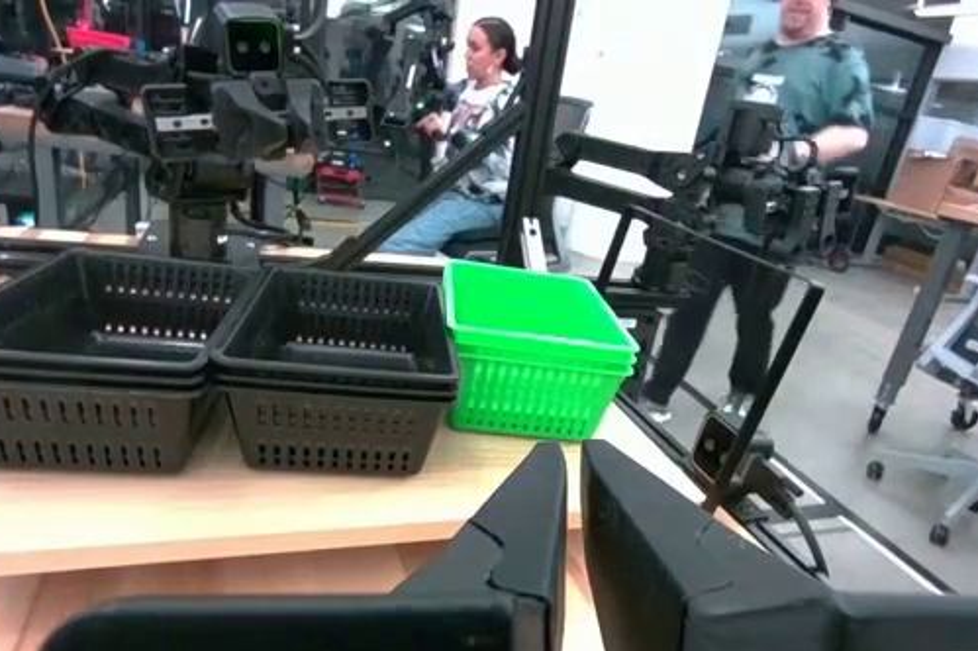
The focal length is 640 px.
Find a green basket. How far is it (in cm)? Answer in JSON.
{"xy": [541, 342], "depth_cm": 36.0}
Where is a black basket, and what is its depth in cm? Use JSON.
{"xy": [302, 430], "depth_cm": 32.2}
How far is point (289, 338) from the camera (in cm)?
44.0
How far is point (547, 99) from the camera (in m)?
0.741
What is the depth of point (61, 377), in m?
0.273
